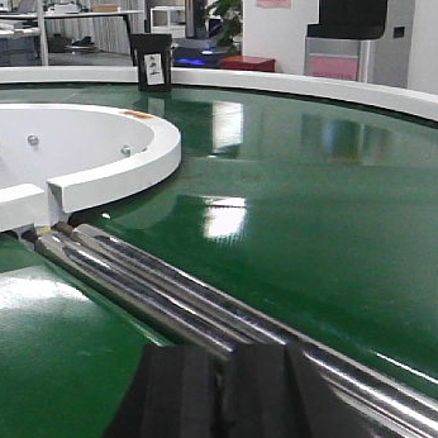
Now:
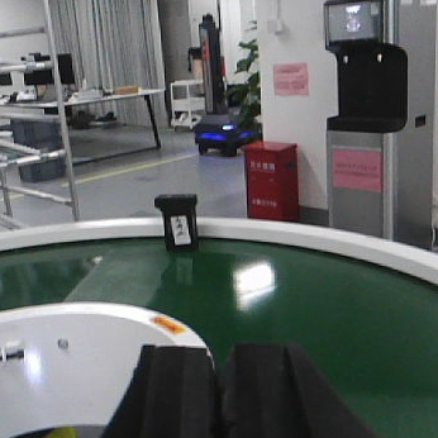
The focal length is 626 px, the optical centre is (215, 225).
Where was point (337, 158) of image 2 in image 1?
[314, 67]
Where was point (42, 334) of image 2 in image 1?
[12, 128]
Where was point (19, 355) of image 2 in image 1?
out of view
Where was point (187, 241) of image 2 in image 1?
[160, 81]
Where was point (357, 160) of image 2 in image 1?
[334, 67]
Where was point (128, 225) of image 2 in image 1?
[102, 71]
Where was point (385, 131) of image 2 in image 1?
[363, 38]
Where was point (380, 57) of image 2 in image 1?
out of view
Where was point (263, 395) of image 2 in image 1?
on the gripper
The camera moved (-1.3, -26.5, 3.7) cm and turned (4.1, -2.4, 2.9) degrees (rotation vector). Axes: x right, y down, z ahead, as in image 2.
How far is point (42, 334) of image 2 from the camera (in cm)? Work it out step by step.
Match in image 1: (12, 128)
Lens distortion: small
Corrected for the turn = (12, 128) rotated by (-4.1, 2.4, -2.9) degrees = (39, 184)
Shift in y = 184 - 334 = -150 px
Pixels from centre = 184 - 225 = -41 px
Depth = (focal length * move down - pixels from centre * move ahead) / shift = (626 * (-26.5) - (-41) * 3.7) / (-150) = (-16589 - (-151.7)) / (-150) = -16437.3 / (-150) = 109.6 cm
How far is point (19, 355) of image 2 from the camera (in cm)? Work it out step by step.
Match in image 1: out of view, so can't triangulate
Depth ~ 110.3 cm
